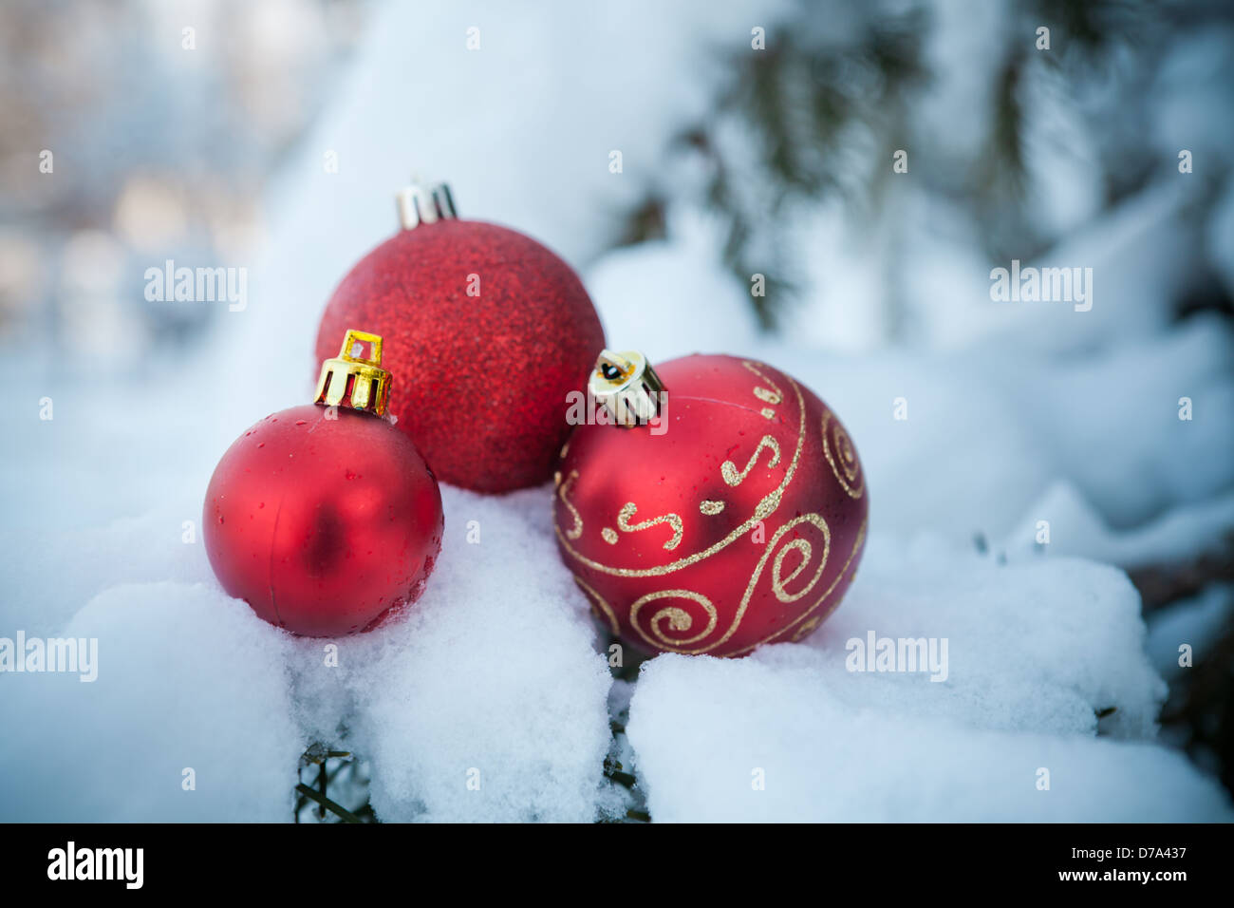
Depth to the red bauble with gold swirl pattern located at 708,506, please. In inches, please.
6.8 inches.
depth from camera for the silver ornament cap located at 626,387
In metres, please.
0.176 metres.
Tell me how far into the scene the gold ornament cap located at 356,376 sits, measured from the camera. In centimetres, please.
16.9 centimetres.
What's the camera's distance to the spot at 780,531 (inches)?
6.9 inches.
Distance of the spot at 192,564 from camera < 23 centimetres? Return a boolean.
True
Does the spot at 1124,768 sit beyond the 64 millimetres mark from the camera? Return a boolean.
True
